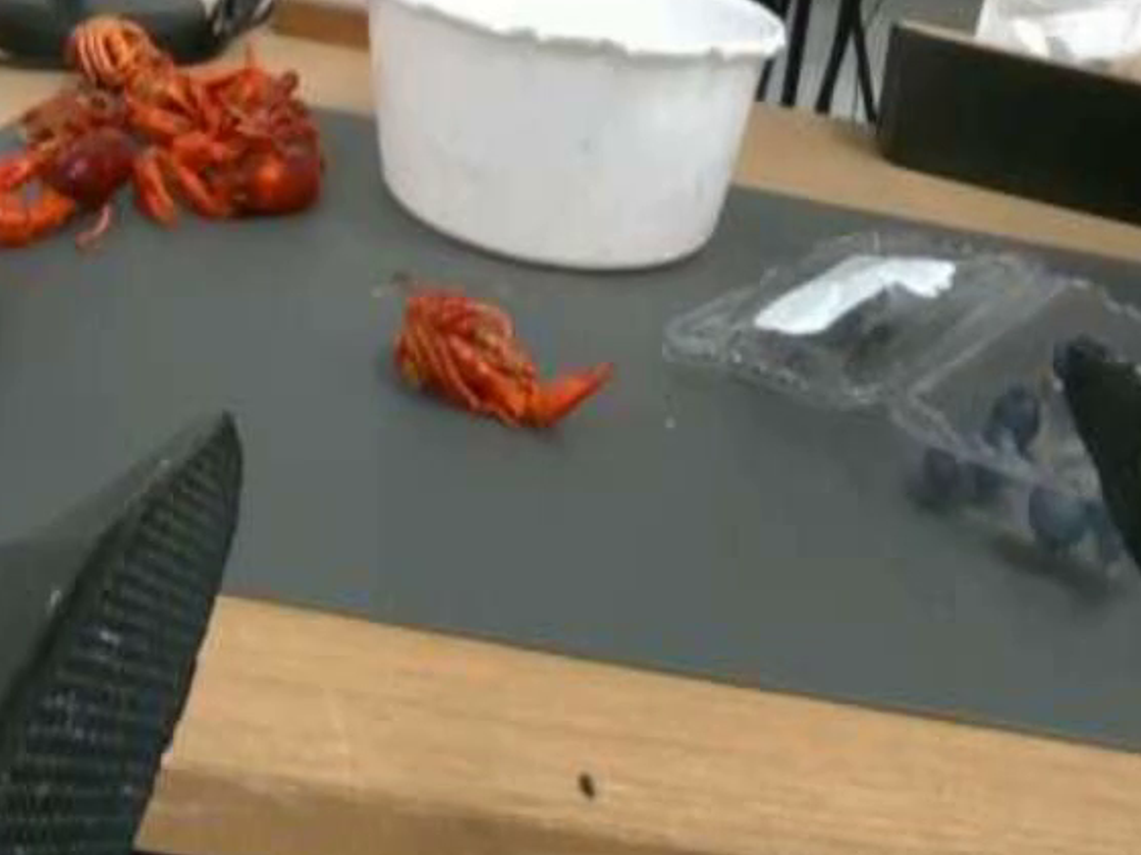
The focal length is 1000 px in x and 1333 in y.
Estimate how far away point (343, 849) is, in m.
0.229
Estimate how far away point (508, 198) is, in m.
0.460
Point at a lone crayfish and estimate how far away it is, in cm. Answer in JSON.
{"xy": [483, 357], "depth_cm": 35.8}
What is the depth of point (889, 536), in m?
0.337
